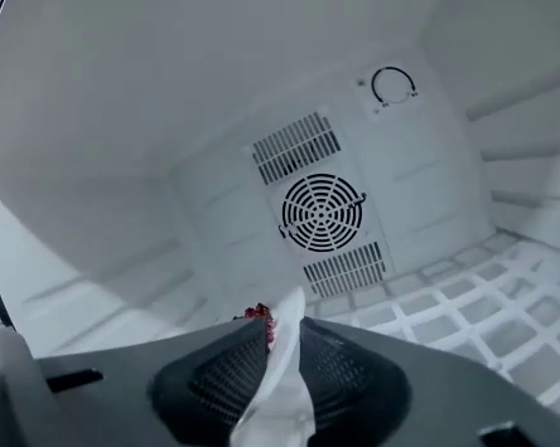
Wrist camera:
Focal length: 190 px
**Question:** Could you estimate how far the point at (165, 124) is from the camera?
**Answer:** 15.0 cm

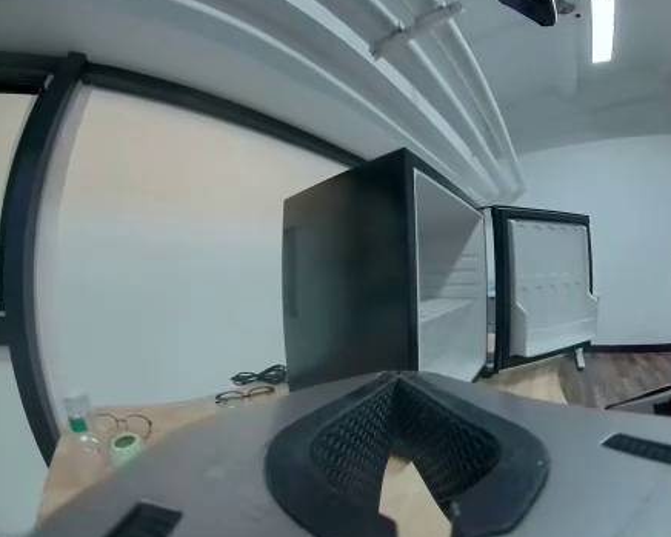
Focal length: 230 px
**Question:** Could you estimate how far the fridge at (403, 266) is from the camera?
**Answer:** 29.0 cm

